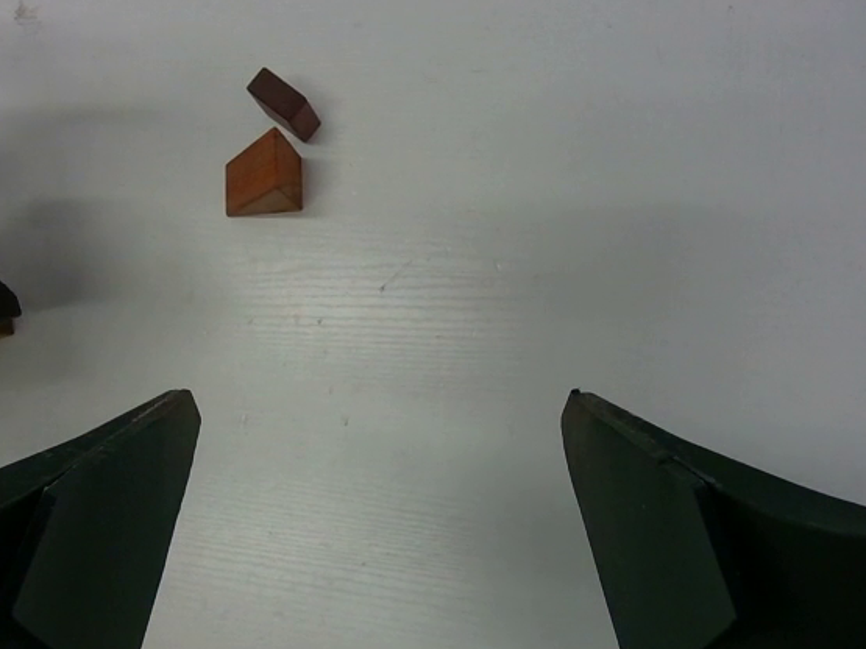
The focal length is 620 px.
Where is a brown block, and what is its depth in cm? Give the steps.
Pixel: (264, 172)
Edge pixels: (264, 134), (264, 212)
Size in the image = 212 - 134 = 78 px
Physical size ~ 3.8 cm
Depth = focal length * physical size / size in the image = 620 * 3.8 / 78 = 30.2 cm
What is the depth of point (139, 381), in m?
0.322
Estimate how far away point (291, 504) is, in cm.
30.2
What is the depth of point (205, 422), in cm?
31.4
